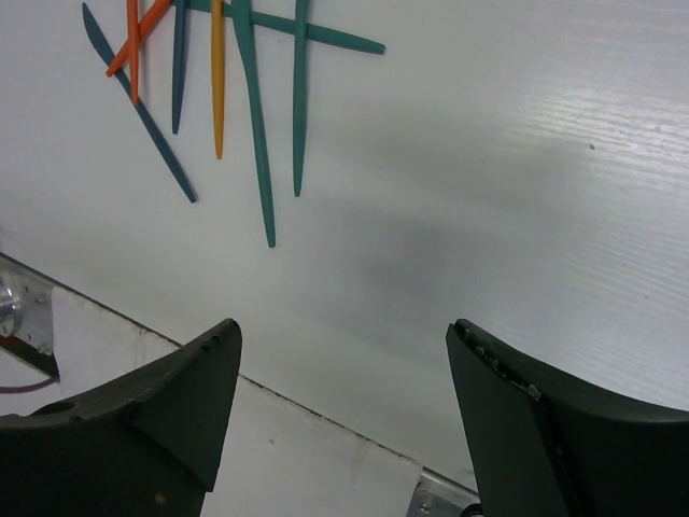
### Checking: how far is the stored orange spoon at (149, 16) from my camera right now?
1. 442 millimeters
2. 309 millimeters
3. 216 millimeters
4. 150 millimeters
2.

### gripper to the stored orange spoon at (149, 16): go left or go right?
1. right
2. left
2.

